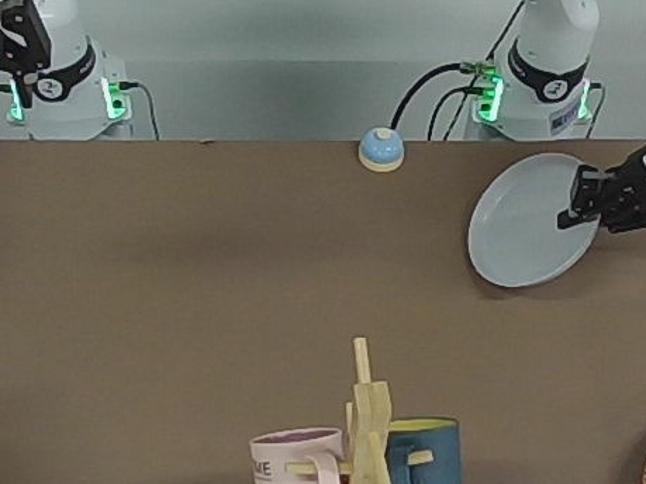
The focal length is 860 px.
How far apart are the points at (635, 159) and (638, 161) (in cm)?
0.6
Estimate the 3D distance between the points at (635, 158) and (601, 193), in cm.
5.7
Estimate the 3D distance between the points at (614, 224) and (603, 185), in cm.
8.3
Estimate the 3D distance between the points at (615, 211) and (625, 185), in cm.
5.4
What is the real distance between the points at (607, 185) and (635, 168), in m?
0.04
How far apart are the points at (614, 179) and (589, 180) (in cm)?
2.8
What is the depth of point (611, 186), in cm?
97.3
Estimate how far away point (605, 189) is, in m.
0.98
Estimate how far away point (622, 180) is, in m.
0.96
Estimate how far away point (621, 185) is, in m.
0.97
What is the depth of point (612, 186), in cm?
97.3
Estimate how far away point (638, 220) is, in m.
1.03
